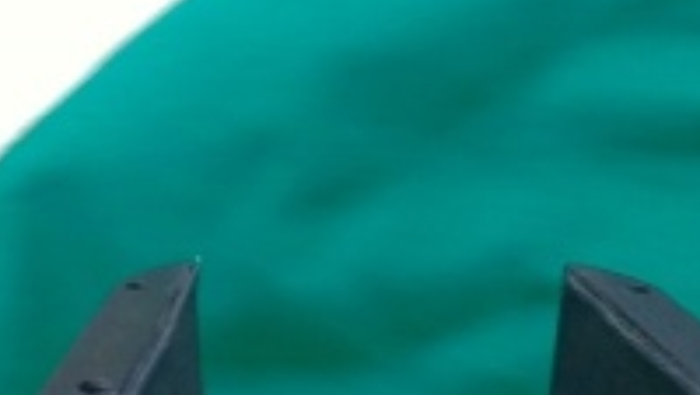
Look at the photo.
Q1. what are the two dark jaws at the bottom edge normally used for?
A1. They're for gripping and holding objects.

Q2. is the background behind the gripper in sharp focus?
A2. No, it's blurry and soft with little visible detail.

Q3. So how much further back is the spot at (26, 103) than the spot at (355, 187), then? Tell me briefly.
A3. By about 3.1 centimeters.

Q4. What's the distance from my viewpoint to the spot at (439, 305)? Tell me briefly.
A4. 13.0 centimeters from the camera.

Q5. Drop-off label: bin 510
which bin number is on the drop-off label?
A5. Bin 510

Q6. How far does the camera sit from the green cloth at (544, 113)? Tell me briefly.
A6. 15.9 centimeters or so.

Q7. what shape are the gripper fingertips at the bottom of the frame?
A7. They're wedge-like, with slanted tops and a straight inner edge.

